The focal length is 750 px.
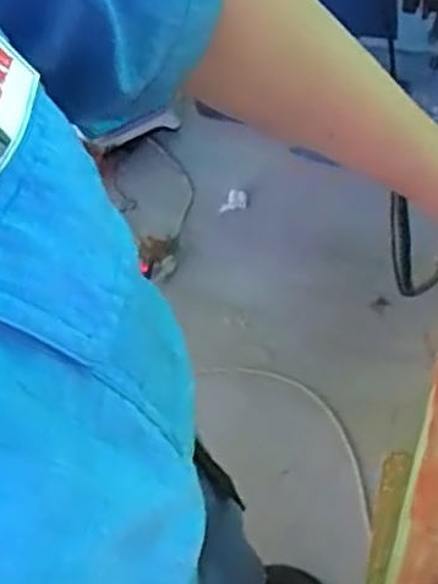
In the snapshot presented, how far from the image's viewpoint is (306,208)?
1.50 metres

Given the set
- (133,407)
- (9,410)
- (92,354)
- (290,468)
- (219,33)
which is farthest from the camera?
(290,468)

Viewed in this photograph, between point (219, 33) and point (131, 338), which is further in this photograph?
point (219, 33)

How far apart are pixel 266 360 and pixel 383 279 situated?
0.27 metres

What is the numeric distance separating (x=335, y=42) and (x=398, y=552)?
273mm

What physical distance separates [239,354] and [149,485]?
3.689 ft

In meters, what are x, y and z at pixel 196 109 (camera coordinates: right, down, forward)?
(-0.044, -0.363, 1.491)

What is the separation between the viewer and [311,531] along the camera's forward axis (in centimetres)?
120.5

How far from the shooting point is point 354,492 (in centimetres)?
123.1

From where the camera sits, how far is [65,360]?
236 millimetres

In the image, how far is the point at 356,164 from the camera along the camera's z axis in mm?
448

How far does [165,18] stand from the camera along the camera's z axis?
1.048ft

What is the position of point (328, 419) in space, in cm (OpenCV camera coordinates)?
(19.3, 22.3, 130.5)

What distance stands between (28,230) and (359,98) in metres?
0.26

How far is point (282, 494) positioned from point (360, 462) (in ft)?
0.46

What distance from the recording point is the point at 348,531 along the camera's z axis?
119.4 cm

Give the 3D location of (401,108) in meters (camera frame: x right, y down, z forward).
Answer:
(0.107, -0.107, 0.431)

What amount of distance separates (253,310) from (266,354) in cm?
9.5

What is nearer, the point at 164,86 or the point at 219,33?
the point at 164,86

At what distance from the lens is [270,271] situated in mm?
1474

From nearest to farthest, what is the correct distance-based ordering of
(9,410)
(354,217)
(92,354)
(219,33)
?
(9,410), (92,354), (219,33), (354,217)

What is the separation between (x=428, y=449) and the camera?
0.42m

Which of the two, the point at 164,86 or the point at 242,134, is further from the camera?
the point at 242,134
